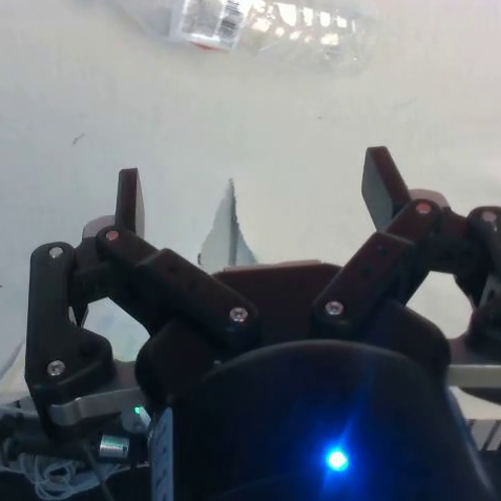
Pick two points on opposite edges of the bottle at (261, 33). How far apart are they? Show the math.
True size ≈ 18.8 cm
Edges: (152, 33), (376, 33)
Size in the image = 376 - 152 = 224 px
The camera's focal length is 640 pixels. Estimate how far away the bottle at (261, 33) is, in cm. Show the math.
Depth = focal length × true size / size in the image = 640 × 18.8 / 224 = 53.7 cm
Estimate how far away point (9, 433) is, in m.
0.884
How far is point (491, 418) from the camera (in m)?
0.929
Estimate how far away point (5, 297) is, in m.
0.733
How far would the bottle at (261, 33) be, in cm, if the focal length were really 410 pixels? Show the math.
Depth = focal length × true size / size in the image = 410 × 18.8 / 224 = 34.4 cm
